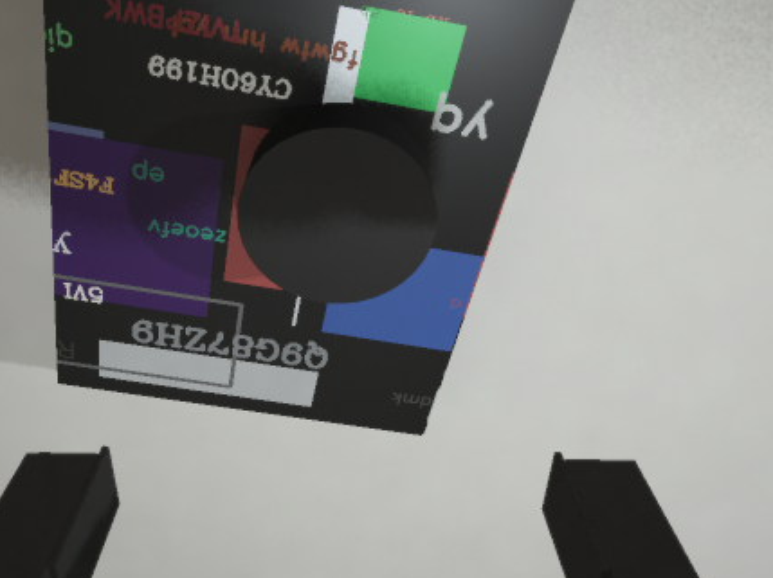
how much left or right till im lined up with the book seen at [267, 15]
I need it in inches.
Left 0.7 inches
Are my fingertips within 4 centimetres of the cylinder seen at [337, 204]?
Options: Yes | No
No
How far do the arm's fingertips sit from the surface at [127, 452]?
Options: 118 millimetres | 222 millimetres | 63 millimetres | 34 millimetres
222 millimetres
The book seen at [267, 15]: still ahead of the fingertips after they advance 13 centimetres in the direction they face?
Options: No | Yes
No
